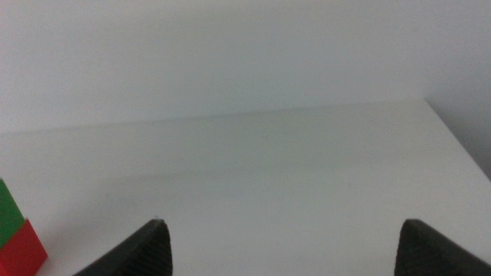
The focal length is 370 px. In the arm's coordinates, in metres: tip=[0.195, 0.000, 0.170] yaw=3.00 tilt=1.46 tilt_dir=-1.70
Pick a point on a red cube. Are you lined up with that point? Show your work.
Red cube: pixel (20, 254)
Where the gripper would land if lowered vertically: below the image
Error right in the image ~ -0.251 m
Error up in the image ~ 0.176 m
Image right, in the arm's axes = (cos(yaw), sin(yaw)) = (cos(3.00), sin(3.00)) = (-0.990, 0.141)
Image up, in the arm's axes = (-sin(yaw), cos(yaw)) = (-0.141, -0.990)
Move = error right * image right + error up * image up = -0.251 * (-0.990, 0.141) + 0.176 * (-0.141, -0.990) = (0.224, -0.210) m
New position = tip + move = (0.195, 0.000) + (0.224, -0.210) = (0.419, -0.210) m
Distance to move = sqrt(0.224**2 + (-0.210)**2) = 0.307 m
Lined up (within 0.02 m)? 0.307 >= 0.02, so no
